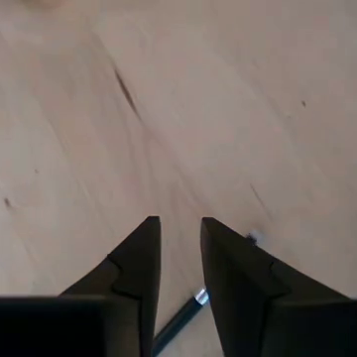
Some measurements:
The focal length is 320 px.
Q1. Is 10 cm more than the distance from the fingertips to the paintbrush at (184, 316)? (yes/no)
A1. yes

